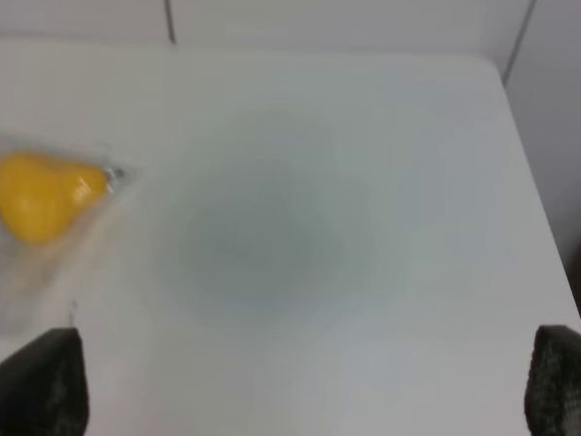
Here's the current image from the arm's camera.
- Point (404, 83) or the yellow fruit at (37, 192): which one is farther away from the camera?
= point (404, 83)
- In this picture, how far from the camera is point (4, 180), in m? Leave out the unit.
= 0.495
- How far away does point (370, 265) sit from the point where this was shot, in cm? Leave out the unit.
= 51.3
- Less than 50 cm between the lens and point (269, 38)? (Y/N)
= N.
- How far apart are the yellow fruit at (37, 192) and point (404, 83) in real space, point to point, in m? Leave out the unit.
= 0.404
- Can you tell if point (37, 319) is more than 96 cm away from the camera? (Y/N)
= N.
